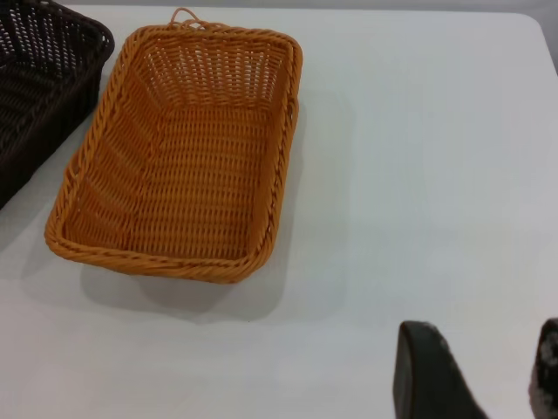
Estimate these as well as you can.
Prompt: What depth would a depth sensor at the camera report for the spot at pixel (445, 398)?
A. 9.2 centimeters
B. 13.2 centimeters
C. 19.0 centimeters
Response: A.

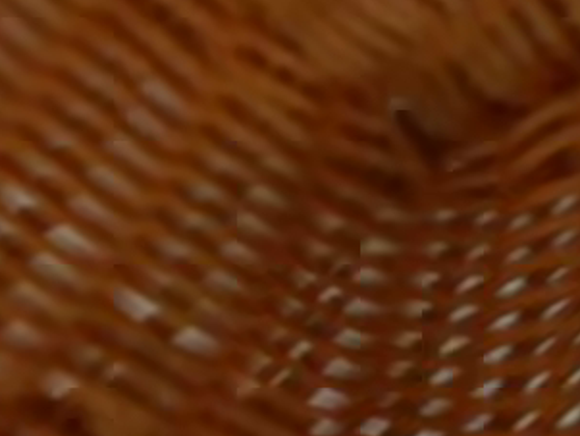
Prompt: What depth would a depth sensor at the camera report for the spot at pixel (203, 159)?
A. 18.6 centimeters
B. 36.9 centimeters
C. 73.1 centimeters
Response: A.

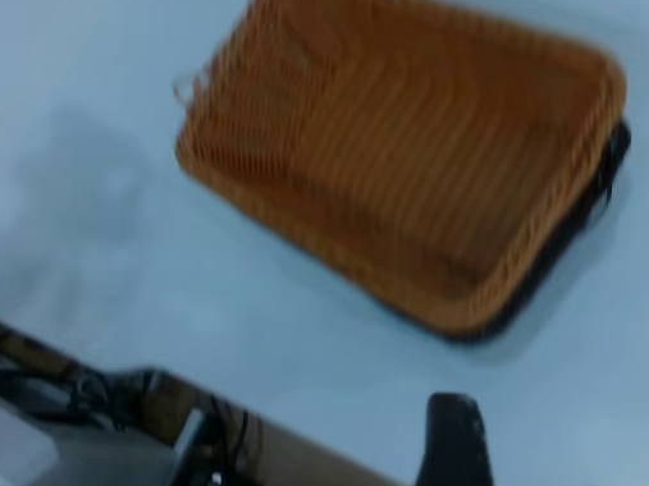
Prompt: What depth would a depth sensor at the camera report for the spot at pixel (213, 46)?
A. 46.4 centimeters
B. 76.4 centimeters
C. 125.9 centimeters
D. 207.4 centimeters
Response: B.

